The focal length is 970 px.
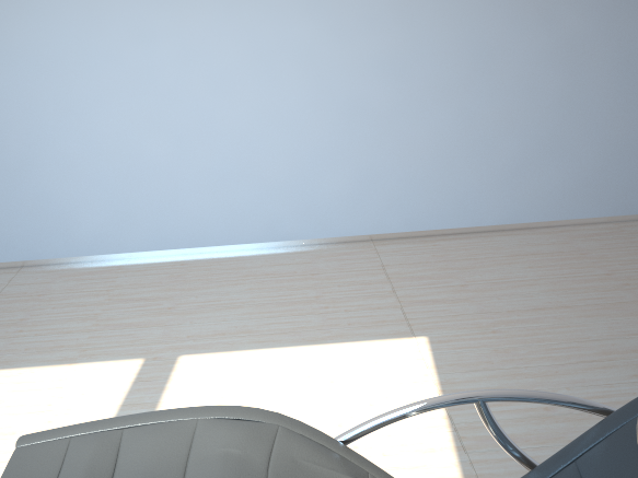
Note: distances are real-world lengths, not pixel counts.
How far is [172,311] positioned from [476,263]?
74.1 inches

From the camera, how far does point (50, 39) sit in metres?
6.19

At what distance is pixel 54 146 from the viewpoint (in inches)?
251

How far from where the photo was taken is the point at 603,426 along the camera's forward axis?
97.5 inches

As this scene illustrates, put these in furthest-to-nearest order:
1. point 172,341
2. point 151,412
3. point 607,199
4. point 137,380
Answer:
1. point 607,199
2. point 172,341
3. point 137,380
4. point 151,412

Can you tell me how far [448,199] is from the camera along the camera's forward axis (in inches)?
260

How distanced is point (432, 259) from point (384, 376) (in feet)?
6.10

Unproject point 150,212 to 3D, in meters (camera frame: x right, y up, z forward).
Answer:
(-1.14, 0.18, 6.52)

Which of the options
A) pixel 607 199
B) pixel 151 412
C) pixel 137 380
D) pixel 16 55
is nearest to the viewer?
pixel 151 412

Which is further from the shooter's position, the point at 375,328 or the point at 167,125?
the point at 167,125

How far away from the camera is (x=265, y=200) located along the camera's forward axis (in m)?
6.54

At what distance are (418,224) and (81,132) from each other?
7.69ft

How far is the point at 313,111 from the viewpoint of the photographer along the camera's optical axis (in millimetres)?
6409

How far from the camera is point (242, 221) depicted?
6.57m

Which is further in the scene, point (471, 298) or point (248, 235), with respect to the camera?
point (248, 235)

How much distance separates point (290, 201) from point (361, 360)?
219cm

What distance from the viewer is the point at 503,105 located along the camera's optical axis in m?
6.48

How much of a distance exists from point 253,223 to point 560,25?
7.95ft

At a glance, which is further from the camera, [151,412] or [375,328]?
[375,328]

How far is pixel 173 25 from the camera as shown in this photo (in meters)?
6.22

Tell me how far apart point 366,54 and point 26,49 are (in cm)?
220

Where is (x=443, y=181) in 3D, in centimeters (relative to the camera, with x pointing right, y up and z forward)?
(84, 39, 658)

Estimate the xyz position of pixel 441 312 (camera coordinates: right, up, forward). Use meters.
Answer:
(0.64, -0.38, 5.14)
